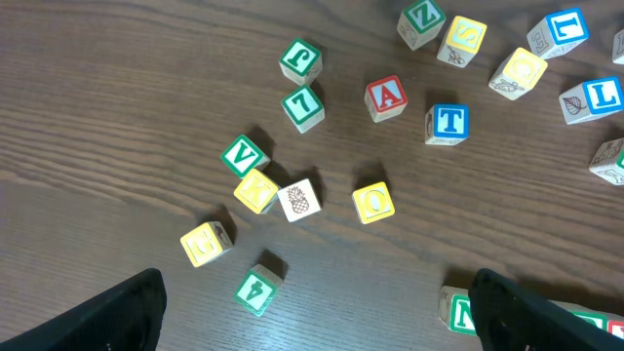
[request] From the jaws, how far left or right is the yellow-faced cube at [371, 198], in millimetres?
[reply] Right: 50 millimetres
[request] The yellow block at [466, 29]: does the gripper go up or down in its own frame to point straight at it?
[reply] Up
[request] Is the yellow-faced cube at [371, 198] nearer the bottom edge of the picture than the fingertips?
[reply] No
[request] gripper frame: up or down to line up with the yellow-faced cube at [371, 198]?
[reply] Down
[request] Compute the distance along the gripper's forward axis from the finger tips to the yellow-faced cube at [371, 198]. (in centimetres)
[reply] 16.8 centimetres
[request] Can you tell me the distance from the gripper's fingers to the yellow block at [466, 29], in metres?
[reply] 0.290 metres
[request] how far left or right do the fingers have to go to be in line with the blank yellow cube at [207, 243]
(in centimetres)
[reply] Left: 9.5 centimetres
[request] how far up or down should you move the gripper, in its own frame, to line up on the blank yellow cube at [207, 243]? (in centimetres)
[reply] Down: 10.5 centimetres
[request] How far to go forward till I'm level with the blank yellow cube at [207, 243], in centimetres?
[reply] 15.5 centimetres
